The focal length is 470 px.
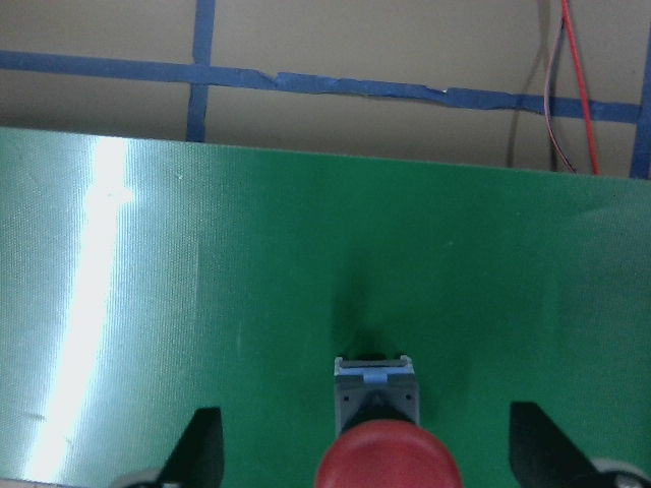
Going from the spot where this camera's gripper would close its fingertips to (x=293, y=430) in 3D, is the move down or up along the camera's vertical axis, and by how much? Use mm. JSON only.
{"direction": "down", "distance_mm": 20}

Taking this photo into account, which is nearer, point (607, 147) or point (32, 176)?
point (32, 176)

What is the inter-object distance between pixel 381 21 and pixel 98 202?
16.6 cm

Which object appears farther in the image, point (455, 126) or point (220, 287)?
point (455, 126)

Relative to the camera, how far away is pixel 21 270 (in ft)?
0.650

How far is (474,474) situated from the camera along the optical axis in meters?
0.194

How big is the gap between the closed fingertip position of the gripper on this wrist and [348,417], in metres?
0.020

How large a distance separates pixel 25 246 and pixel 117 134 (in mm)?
87

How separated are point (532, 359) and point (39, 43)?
0.293m

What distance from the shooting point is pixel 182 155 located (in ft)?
0.622

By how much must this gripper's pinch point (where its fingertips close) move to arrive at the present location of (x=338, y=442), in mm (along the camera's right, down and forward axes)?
(-8, 11, 4)

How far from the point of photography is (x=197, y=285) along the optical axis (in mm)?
195

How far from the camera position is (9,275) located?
198mm

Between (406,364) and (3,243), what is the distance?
0.572ft

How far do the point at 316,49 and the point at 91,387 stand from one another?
0.640 ft

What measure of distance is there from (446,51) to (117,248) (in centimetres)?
18.8

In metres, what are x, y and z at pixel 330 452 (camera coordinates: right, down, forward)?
(0.001, 0.073, 0.165)

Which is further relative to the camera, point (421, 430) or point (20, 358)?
point (20, 358)

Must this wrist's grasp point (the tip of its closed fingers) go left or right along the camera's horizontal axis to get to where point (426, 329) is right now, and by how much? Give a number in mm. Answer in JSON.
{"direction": "right", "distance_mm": 29}

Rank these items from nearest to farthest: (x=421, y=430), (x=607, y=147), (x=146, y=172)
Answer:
1. (x=421, y=430)
2. (x=146, y=172)
3. (x=607, y=147)

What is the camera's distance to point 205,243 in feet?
0.637

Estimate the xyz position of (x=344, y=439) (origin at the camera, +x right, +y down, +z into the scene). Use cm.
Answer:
(0.6, 6.7, 16.3)

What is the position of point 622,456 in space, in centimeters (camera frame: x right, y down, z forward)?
(12.0, 8.7, 19.2)

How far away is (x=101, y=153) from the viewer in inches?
7.52

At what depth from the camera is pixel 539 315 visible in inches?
7.51

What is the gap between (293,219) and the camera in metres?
0.192

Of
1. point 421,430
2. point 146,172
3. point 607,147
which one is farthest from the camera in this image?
point 607,147
